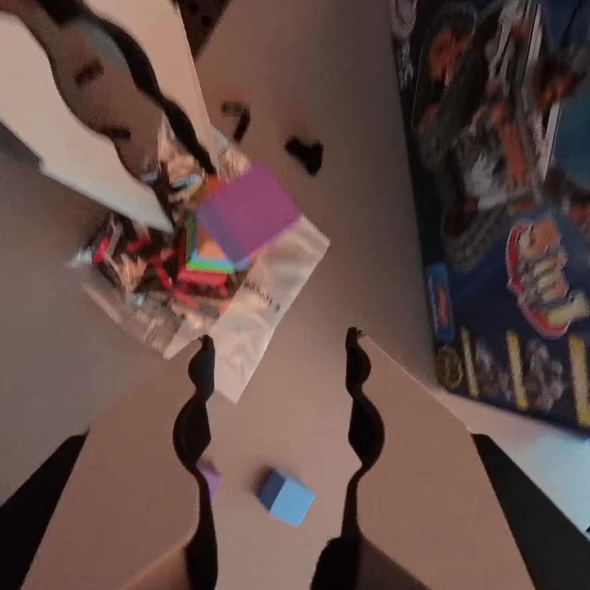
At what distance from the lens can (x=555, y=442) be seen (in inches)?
15.66

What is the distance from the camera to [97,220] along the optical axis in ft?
0.876

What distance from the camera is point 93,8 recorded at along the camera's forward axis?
6.34 inches

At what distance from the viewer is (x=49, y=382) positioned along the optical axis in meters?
0.250

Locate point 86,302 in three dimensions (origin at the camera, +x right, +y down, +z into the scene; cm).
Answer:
(-12.0, 0.7, 26.1)

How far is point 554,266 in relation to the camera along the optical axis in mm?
237

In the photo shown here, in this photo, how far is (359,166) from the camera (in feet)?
1.094

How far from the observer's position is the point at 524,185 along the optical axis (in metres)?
0.249

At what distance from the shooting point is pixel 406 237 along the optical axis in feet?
1.135

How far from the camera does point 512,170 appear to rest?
0.836ft
